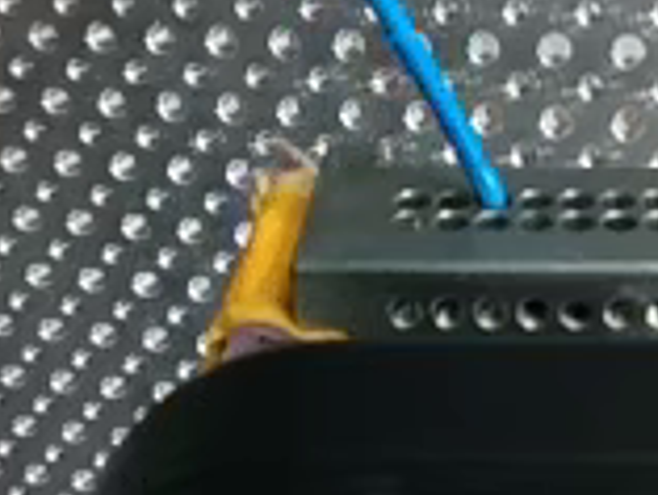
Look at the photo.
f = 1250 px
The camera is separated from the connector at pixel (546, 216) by 123 millimeters.
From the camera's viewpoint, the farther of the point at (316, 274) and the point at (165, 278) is the point at (165, 278).
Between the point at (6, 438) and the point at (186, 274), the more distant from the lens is the point at (6, 438).
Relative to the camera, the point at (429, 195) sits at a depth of 129 millimeters.
